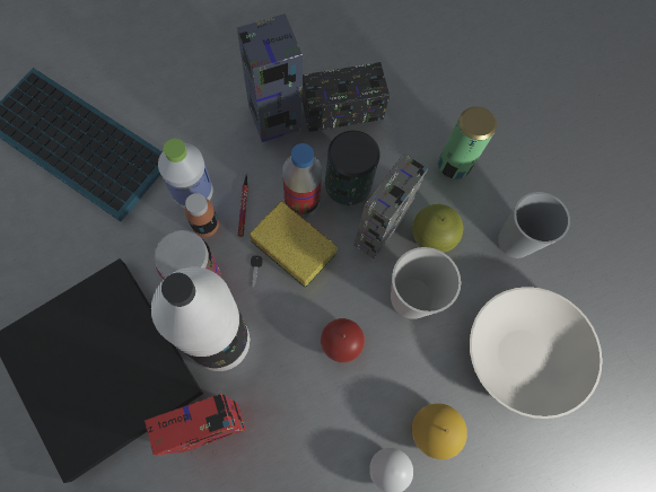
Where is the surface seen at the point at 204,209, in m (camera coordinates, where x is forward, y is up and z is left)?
(0.809, 0.052, 0.175)

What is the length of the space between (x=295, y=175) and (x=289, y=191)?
44mm

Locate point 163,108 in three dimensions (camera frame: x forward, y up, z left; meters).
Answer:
(0.951, 0.230, 0.277)

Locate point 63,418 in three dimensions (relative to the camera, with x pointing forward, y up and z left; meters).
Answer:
(0.759, -0.234, 0.359)

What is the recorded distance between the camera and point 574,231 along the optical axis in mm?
915

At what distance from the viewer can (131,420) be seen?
763 millimetres

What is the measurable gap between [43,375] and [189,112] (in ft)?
1.539

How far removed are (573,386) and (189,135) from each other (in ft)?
2.265

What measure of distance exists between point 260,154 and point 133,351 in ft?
1.205

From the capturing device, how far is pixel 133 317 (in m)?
0.808

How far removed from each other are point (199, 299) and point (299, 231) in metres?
0.316

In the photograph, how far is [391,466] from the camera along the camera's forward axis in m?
0.738

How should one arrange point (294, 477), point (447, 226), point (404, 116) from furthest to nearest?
1. point (404, 116)
2. point (447, 226)
3. point (294, 477)

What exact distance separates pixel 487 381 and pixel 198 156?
1.683ft

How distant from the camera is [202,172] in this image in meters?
0.820

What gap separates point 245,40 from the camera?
30.22 inches

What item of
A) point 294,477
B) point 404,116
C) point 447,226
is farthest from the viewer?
point 404,116

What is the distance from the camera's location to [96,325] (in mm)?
801

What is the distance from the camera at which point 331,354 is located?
794 millimetres

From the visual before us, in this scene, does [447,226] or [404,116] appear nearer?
[447,226]

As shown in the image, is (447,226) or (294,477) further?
(447,226)

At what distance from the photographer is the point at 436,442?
74.5cm
